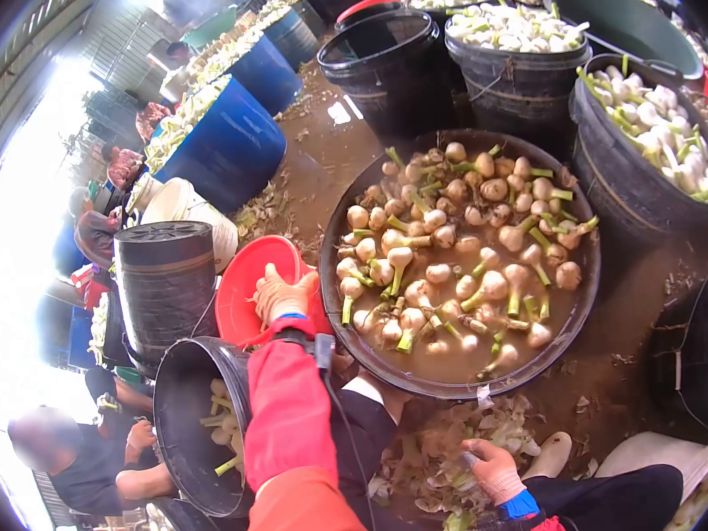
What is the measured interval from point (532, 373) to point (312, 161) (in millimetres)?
1079

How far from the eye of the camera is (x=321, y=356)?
394mm

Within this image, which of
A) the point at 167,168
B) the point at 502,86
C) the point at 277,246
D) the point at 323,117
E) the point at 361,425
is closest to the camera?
the point at 361,425

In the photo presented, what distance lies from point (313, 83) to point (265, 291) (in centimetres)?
150.6

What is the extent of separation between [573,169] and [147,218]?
1415 mm

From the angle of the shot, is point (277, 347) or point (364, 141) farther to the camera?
point (364, 141)

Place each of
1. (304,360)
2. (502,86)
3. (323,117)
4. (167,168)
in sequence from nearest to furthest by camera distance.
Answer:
1. (304,360)
2. (502,86)
3. (167,168)
4. (323,117)

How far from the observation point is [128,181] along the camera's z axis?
7.225 feet

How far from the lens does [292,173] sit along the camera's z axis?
1.143 meters

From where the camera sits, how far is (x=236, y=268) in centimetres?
68.7

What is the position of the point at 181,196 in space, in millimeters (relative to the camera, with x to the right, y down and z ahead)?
(-626, -254, 829)

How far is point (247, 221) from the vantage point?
113.6 cm

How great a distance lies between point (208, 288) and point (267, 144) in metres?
0.713

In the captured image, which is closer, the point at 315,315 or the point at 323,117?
the point at 315,315

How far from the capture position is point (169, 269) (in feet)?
1.778

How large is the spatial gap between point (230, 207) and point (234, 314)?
0.711 metres

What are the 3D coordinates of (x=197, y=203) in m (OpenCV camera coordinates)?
(-0.601, -0.240, 0.915)

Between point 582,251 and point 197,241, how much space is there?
88.8 centimetres

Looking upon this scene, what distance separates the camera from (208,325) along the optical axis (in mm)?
675

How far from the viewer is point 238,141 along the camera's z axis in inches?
38.43

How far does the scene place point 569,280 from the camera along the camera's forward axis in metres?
0.401

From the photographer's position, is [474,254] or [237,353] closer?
[237,353]

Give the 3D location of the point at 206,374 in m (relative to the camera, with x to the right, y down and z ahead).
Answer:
(-0.334, 0.243, 0.520)
